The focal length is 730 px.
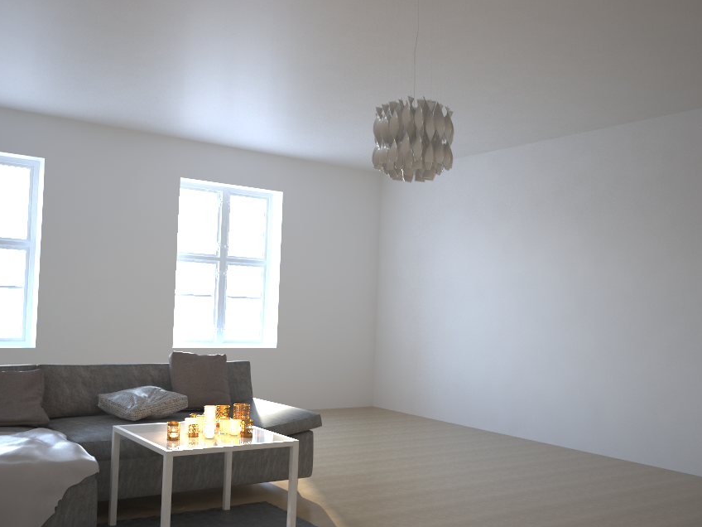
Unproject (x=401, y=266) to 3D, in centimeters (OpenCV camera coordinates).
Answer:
(58, 4, 850)

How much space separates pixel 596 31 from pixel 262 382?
16.4 feet

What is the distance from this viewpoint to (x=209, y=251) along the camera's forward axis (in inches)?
307

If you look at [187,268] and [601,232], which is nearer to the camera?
[601,232]

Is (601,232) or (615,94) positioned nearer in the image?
(615,94)

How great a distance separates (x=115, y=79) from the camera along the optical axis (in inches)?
215

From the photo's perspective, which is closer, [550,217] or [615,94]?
[615,94]

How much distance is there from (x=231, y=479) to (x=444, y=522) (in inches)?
48.3

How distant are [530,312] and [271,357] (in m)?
2.78

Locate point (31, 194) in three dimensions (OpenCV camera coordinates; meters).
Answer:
(-2.96, -0.64, 6.72)

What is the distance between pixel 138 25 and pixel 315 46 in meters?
1.08

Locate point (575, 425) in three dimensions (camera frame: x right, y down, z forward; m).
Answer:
(1.96, 1.42, 6.44)

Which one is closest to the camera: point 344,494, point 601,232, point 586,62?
point 344,494

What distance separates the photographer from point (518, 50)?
464cm

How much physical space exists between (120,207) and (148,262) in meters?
0.59

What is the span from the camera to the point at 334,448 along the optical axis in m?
5.97

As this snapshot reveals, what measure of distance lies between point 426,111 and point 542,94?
2.64m

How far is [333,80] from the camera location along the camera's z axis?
5347 millimetres

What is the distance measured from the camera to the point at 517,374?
7004mm

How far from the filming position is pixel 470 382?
295 inches

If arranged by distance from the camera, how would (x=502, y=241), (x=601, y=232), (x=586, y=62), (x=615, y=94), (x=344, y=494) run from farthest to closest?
(x=502, y=241) → (x=601, y=232) → (x=615, y=94) → (x=586, y=62) → (x=344, y=494)

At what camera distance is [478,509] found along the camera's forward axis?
4305 mm

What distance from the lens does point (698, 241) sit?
5.70m
